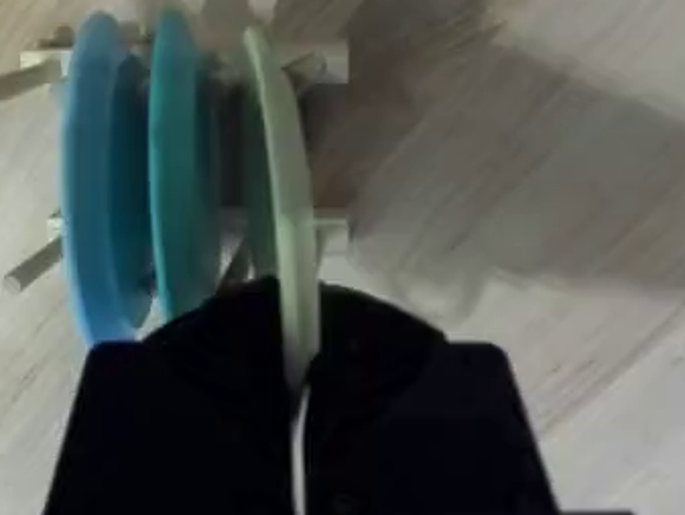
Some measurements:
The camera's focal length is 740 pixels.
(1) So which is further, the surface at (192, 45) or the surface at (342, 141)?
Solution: The surface at (342, 141).
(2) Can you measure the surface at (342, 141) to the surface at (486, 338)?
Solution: 10.5 centimetres.
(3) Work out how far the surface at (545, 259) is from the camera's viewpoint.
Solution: 30.9 centimetres.
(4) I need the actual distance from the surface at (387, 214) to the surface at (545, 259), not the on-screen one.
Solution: 6.7 centimetres.
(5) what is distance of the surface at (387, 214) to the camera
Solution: 30.7 centimetres.
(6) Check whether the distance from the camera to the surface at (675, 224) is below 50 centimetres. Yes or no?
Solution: Yes.
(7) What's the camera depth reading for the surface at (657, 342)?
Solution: 31.9 centimetres.
